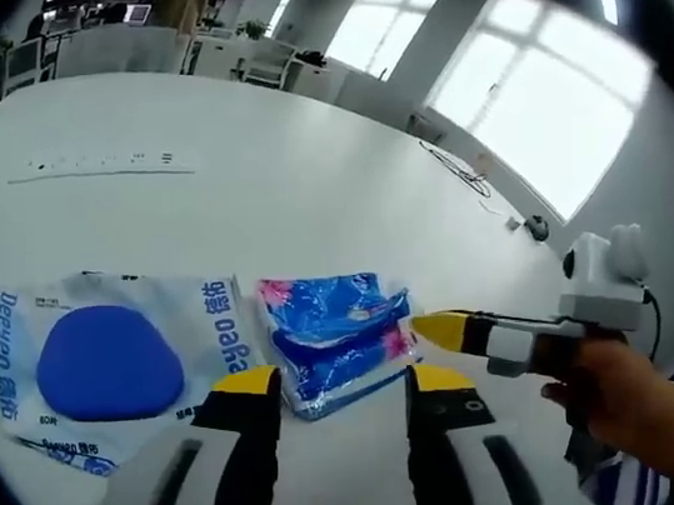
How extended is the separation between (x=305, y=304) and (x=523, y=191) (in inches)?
81.33

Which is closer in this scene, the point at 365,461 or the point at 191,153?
the point at 365,461

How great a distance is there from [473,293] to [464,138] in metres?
2.129

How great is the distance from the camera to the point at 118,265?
0.159 m

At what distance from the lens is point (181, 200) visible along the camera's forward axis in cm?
24.0

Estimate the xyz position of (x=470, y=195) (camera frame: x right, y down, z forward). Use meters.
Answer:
(0.475, -0.203, 0.840)

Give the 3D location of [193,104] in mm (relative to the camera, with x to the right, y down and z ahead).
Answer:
(-305, -311, 431)

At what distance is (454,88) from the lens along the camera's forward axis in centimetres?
197.2

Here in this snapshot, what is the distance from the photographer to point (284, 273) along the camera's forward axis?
23.8 centimetres

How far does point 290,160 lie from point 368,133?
482 millimetres

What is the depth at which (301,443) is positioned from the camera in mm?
138

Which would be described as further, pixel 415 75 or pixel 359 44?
pixel 359 44

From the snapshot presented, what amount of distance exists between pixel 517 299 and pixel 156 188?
23.99 inches

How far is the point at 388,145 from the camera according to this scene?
78.4cm

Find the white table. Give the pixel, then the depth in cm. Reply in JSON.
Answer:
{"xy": [311, 181], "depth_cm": 38.1}

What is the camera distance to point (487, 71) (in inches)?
65.49

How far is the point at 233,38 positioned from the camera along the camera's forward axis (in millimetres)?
2084

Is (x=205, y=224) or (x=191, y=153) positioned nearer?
(x=205, y=224)
